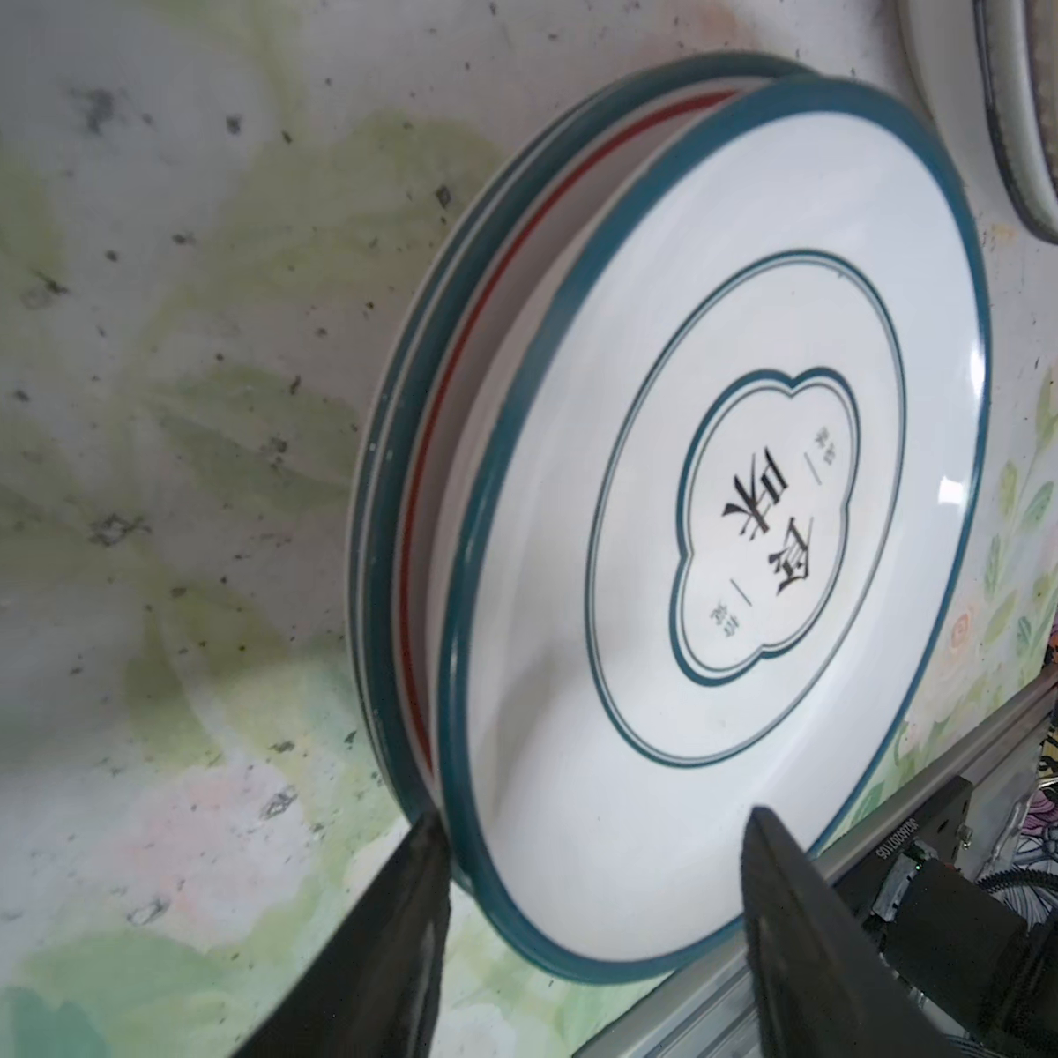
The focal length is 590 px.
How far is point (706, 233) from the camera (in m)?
0.101
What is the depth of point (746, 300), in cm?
11.8
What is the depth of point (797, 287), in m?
0.127
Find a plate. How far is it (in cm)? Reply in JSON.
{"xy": [705, 516], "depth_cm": 13.6}
